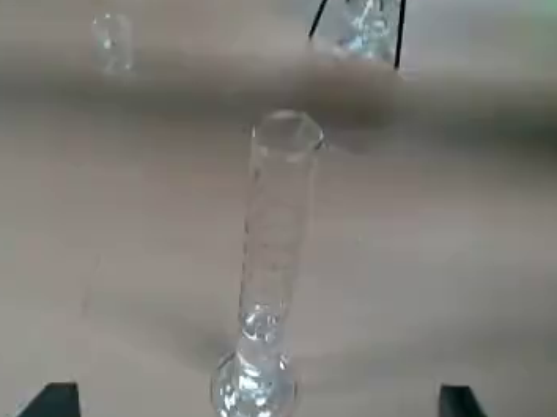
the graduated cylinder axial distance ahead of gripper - 6.7 inches.
